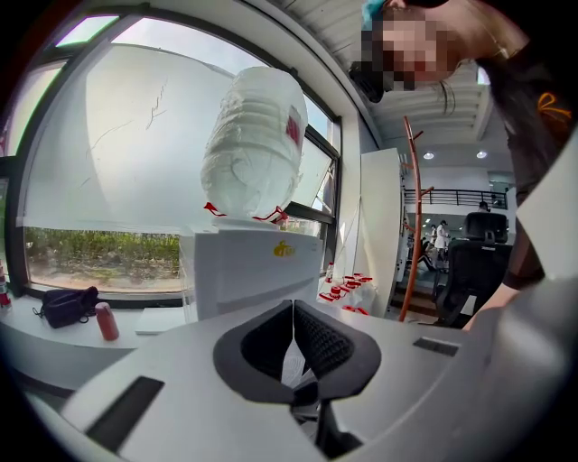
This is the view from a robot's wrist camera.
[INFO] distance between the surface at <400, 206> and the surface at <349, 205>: 53.3 cm
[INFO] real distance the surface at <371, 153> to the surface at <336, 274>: 142.0 cm
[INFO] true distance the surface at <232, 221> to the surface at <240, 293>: 14.5 cm
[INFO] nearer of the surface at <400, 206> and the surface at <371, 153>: the surface at <400, 206>
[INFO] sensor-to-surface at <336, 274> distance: 145.6 cm
